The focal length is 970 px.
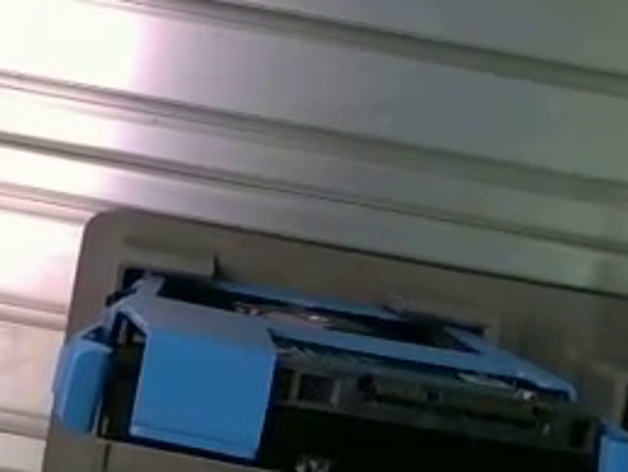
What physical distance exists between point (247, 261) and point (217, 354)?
5.96 inches

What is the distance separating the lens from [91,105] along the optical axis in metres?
0.341

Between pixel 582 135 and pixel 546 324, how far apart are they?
0.070 m

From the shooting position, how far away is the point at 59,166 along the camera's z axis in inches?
13.42

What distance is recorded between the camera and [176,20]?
34.1cm

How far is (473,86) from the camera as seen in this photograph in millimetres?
353

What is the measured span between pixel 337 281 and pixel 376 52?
0.274ft

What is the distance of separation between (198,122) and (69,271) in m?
0.071

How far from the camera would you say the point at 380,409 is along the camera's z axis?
200mm

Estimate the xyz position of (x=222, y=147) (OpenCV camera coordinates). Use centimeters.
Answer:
(-3.3, -3.2, 34.6)

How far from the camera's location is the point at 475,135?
1.164ft

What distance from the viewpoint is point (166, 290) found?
27.9cm

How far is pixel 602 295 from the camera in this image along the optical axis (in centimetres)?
35.8

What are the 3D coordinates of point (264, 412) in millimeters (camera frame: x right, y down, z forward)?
(-10, 34, 193)

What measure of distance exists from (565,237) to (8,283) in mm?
203

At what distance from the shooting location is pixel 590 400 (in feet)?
1.100

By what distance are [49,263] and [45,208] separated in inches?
0.80

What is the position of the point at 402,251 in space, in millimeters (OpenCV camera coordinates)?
(31, 5, 355)
